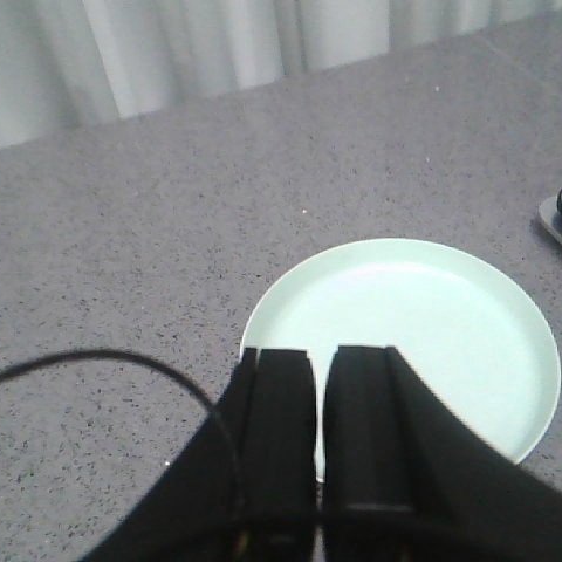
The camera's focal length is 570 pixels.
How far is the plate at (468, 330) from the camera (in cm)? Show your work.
Physical size: about 18.1 cm
Opposite edges: (258, 304), (560, 371)
Size in pixels = sqrt((560 - 258)^2 + (371 - 304)^2) = 309 px
Depth = focal length * physical size / size in pixels = 570 * 18.1 / 309 = 33.4 cm
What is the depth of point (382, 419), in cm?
9.3
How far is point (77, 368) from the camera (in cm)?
36.7
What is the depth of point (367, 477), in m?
0.081
